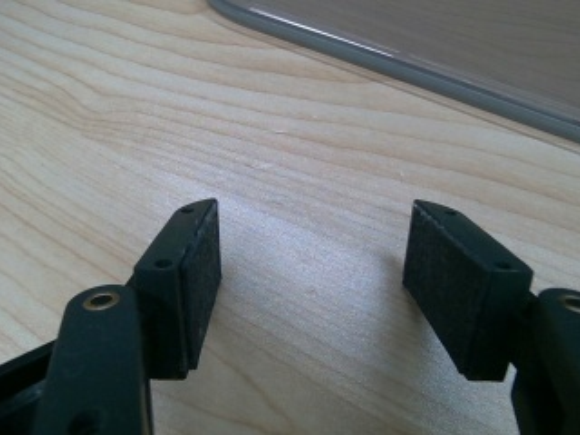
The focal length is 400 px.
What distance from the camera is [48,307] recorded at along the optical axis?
0.334 ft

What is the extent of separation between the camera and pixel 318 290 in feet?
0.346

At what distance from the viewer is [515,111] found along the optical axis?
0.138 meters

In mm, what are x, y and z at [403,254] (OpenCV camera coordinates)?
(32, 10, 111)

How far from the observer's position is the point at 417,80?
0.476 feet

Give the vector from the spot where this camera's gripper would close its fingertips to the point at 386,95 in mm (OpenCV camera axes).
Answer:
(28, -50, 29)

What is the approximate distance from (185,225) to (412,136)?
0.087 meters

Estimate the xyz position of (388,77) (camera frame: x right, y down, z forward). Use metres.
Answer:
(0.037, -0.052, 0.146)

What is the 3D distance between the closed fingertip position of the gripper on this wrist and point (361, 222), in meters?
0.016

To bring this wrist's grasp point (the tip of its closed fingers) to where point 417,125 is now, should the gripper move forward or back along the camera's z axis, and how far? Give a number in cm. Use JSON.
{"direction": "forward", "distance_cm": 2.3}

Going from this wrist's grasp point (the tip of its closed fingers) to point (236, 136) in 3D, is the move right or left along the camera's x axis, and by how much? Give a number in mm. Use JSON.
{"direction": "left", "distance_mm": 24}

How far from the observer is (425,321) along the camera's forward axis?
10.2cm

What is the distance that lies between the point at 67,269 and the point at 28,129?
0.189 feet

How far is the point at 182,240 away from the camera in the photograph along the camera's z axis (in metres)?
0.073

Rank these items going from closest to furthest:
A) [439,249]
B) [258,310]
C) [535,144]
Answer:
[439,249] → [258,310] → [535,144]

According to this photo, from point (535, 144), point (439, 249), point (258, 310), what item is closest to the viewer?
point (439, 249)

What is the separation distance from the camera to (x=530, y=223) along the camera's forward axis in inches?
4.60

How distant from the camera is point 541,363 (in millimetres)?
61

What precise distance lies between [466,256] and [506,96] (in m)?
0.097

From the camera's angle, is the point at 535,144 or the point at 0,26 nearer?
the point at 535,144

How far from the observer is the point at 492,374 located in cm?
7.0

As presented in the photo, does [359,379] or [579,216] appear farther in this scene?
[579,216]

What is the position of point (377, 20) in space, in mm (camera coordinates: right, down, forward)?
(36, -80, 161)

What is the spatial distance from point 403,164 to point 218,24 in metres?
0.097

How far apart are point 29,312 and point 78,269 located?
0.016 m

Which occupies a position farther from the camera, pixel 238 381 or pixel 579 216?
pixel 579 216
